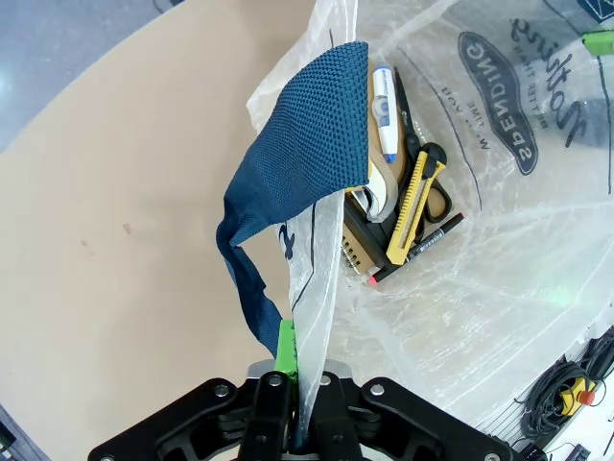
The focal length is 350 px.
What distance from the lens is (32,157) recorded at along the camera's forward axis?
32.1 cm

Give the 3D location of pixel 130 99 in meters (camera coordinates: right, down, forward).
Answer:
(-0.197, -0.152, 0.335)

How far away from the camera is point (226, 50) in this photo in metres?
0.344

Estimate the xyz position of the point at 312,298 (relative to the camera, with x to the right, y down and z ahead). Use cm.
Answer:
(0.2, 2.1, 11.4)

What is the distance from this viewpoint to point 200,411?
0.086 metres

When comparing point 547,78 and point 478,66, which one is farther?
point 478,66

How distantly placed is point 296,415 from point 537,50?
283 millimetres

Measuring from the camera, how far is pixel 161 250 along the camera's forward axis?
361 mm

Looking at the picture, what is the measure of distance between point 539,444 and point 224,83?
1063mm

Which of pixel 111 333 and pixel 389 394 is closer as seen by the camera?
pixel 389 394

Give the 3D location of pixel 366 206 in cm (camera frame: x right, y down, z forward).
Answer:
(6.1, -3.0, 35.6)

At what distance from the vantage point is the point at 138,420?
14.89 inches

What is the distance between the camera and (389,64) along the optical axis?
362 mm

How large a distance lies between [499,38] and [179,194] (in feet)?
1.129

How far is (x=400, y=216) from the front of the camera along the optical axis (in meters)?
0.355

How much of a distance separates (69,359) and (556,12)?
60.8cm

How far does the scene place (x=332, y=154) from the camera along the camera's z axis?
96 mm

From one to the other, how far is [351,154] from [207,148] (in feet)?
0.979

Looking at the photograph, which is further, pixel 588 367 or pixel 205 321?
pixel 588 367

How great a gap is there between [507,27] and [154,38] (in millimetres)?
359

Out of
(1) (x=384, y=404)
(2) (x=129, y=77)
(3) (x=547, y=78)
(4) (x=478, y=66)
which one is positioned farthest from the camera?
(2) (x=129, y=77)

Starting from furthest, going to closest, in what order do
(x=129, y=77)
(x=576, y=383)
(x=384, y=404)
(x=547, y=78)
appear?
1. (x=576, y=383)
2. (x=129, y=77)
3. (x=547, y=78)
4. (x=384, y=404)

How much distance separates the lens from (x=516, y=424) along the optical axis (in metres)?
0.667
